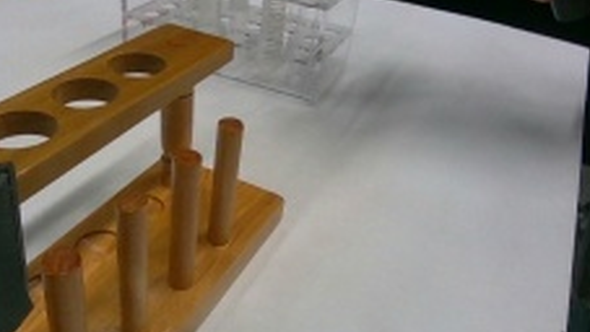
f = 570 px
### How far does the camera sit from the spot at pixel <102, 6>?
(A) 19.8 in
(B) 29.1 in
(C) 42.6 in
(A) 19.8 in

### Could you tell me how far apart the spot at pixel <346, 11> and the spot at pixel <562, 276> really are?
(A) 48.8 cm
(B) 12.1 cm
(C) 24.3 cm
(C) 24.3 cm

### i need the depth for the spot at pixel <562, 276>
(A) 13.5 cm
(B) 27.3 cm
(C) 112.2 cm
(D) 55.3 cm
(B) 27.3 cm

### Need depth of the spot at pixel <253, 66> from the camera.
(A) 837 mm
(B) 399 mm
(B) 399 mm

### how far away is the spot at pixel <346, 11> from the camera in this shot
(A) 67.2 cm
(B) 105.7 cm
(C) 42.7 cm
(C) 42.7 cm

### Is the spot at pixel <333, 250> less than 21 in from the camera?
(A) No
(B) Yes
(B) Yes

